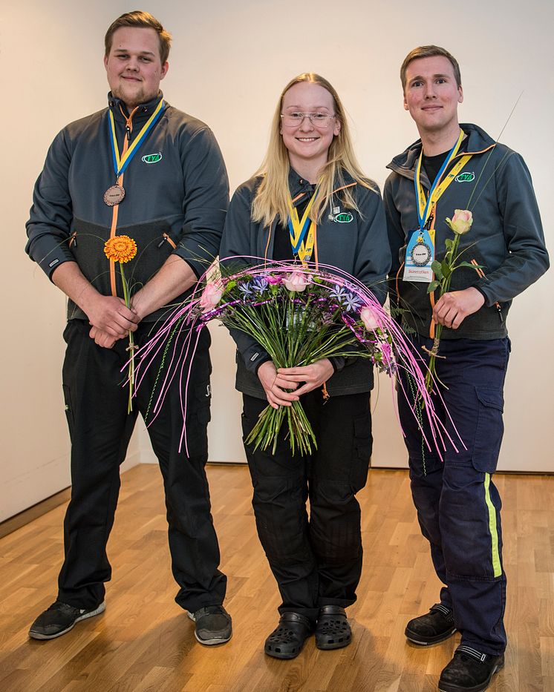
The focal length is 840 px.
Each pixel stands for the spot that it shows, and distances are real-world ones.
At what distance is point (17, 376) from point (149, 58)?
209 cm

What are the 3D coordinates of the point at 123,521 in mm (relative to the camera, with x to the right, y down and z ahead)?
(-783, 895, 4289)

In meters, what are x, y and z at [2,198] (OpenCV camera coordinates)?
(-1.38, -0.75, 4.24)

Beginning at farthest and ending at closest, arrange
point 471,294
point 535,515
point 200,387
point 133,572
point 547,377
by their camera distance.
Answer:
point 547,377
point 535,515
point 133,572
point 200,387
point 471,294

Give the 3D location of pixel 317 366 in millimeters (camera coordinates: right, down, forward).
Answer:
(120, 60, 2494)

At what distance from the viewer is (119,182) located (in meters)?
2.90

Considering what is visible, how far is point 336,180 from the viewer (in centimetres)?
265

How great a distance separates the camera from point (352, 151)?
2707 mm

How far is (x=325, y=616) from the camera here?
283 cm

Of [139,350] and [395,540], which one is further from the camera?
[395,540]

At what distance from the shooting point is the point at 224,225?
8.93 ft

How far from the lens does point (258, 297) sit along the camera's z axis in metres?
2.46

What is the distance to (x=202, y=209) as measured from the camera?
2.86m

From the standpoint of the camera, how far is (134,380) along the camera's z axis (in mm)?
2912

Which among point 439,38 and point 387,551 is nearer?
point 387,551

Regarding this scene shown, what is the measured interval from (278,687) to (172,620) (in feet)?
2.13

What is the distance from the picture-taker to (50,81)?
462cm

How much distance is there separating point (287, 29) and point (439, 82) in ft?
9.23

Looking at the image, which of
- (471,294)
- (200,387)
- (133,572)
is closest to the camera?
(471,294)

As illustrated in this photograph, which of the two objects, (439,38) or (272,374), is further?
(439,38)

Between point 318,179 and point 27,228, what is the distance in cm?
109

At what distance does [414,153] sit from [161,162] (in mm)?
869

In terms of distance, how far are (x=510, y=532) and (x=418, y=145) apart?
2048mm
